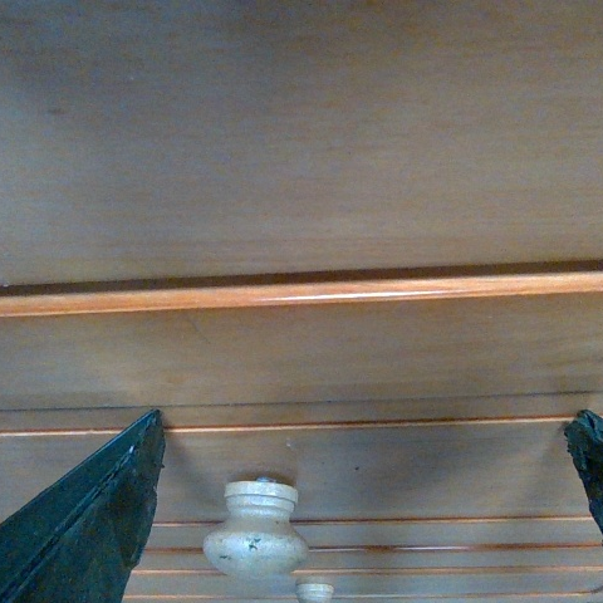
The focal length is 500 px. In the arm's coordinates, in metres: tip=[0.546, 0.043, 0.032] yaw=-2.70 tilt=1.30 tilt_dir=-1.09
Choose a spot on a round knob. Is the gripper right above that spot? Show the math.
Round knob: pixel (255, 534)
Spot straight below the gripper: (356, 419)
Gap right in the picture: about -0.025 m
Gap up in the picture: about -0.013 m
Picture right, in the arm's axes = (cos(yaw), sin(yaw)) = (cos(-2.70), sin(-2.70)) = (-0.904, -0.427)
Picture up, in the arm's axes = (-sin(yaw), cos(yaw)) = (0.427, -0.904)
Move = gap right * picture right + gap up * picture up = -0.025 * (-0.904, -0.427) + (-0.013) * (0.427, -0.904) = (0.017, 0.022) m
New position = tip + move = (0.546, 0.043) + (0.017, 0.022) = (0.563, 0.065) m
Length of the move = sqrt(0.017^2 + 0.022^2) = 0.028 m
Lined up (within 0.02 m)? 0.028 >= 0.02, so no
